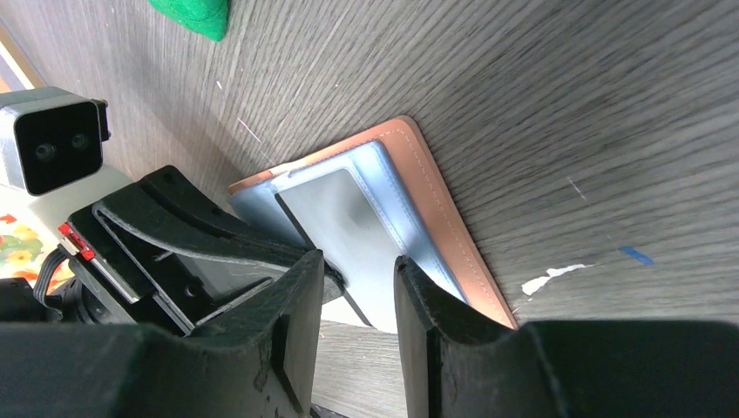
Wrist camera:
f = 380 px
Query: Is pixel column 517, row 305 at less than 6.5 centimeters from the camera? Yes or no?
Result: no
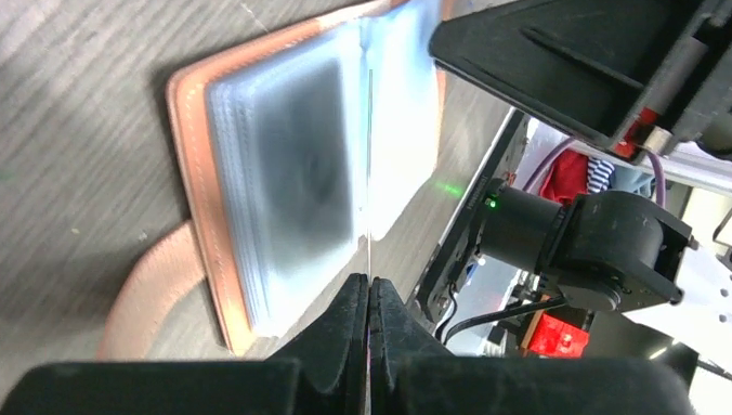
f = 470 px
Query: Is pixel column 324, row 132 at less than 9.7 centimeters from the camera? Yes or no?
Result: no
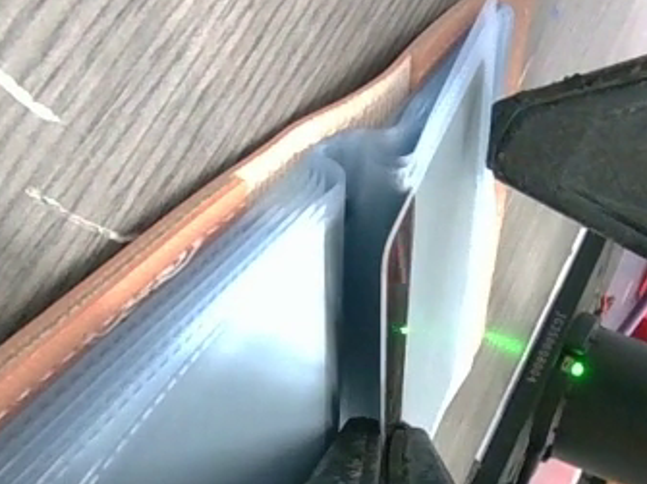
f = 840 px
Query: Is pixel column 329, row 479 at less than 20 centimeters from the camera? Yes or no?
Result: yes
